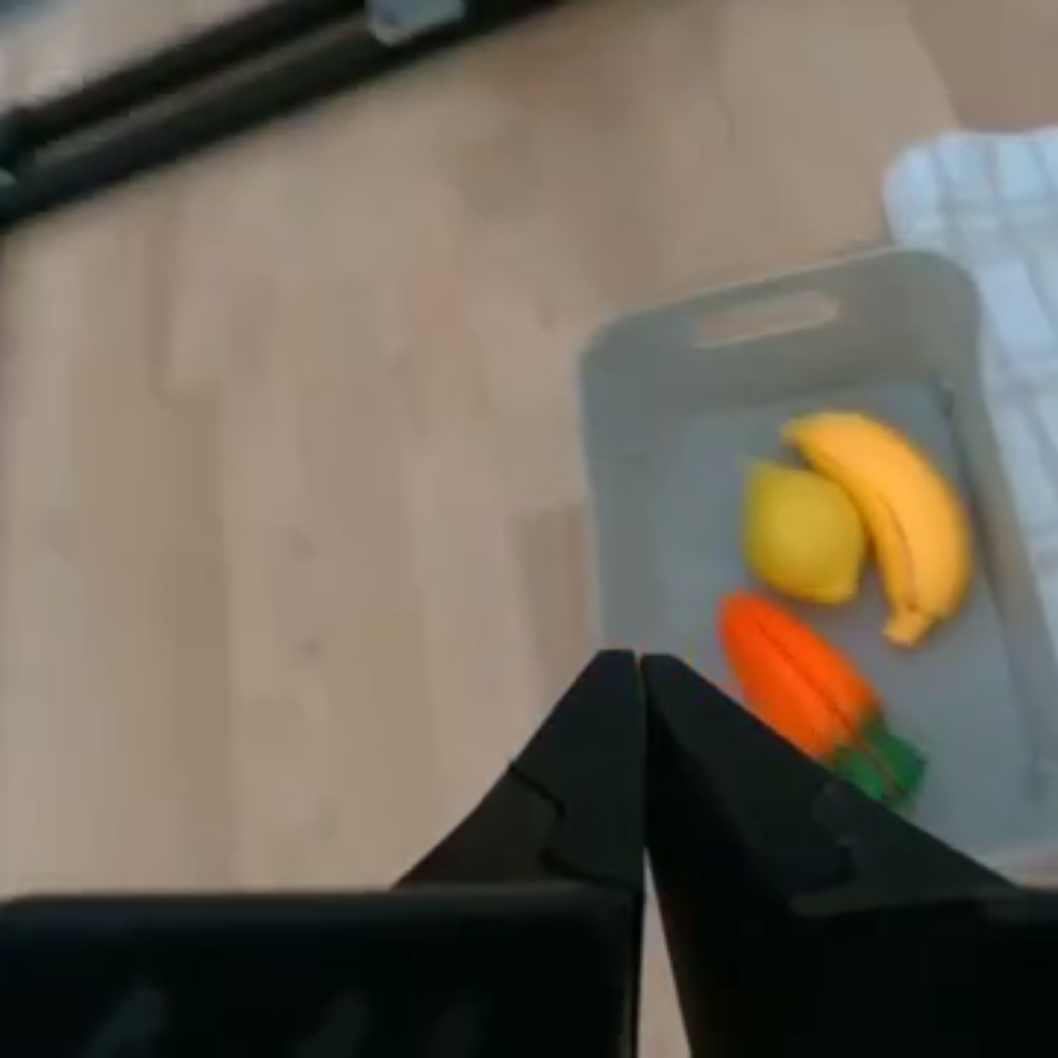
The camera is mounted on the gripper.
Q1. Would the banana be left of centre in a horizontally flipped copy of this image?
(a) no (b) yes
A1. (b)

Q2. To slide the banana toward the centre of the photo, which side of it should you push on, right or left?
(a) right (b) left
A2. (a)

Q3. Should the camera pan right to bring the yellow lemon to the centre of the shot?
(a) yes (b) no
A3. (a)

